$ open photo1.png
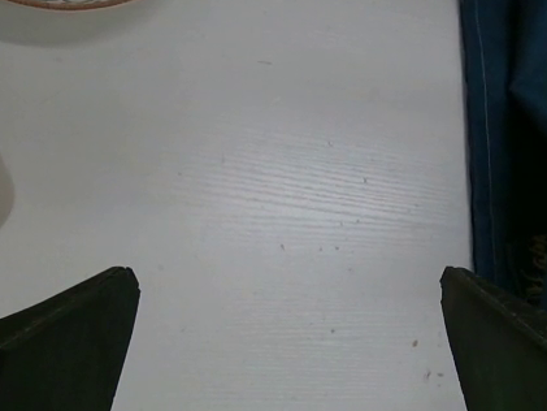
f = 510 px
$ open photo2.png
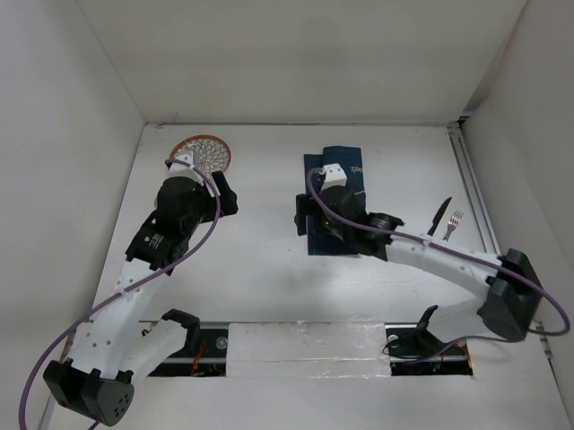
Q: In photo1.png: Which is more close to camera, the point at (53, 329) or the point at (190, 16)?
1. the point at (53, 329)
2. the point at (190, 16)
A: 1. the point at (53, 329)
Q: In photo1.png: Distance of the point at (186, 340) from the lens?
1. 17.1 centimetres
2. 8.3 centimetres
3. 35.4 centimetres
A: 3. 35.4 centimetres
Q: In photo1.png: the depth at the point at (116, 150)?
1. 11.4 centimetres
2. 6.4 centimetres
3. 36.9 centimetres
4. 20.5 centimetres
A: 3. 36.9 centimetres
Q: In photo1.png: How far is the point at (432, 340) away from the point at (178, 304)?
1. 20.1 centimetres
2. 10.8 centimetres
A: 1. 20.1 centimetres
